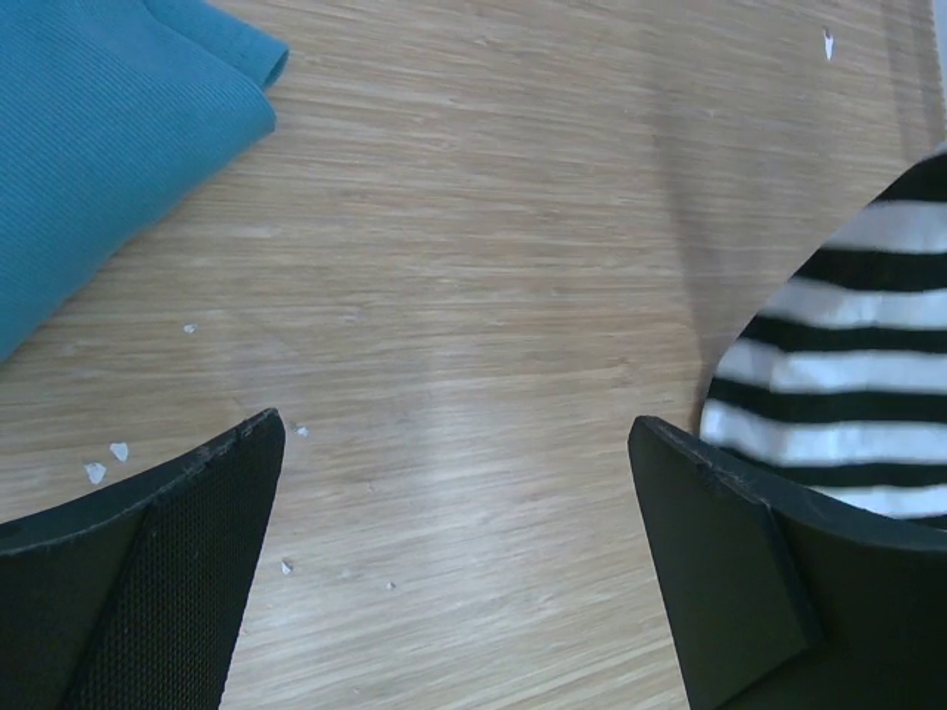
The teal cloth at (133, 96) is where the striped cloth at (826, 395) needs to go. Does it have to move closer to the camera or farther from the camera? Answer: closer
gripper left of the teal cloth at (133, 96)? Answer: no
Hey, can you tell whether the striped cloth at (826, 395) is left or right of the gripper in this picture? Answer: right
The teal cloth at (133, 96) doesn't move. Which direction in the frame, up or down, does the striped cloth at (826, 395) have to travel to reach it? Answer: up
